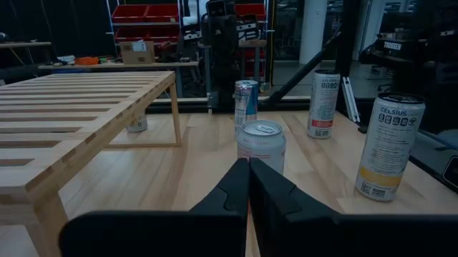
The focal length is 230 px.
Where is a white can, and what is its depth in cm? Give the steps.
Position in the image: (261, 140)
Edge pixels: (237, 143), (284, 148)
Span in the image = sqrt((284 - 237)^2 + (148 - 143)^2) = 47 px
Actual span ≈ 6.0 cm
Depth = focal length * actual span / span in the image = 230 * 6.0 / 47 = 29.4 cm
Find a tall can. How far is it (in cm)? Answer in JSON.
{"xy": [398, 110], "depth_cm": 29.3}
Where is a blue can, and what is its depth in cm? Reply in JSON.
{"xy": [247, 86], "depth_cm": 48.2}
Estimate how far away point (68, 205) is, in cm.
35.3
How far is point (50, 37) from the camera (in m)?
3.358
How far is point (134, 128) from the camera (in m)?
0.618
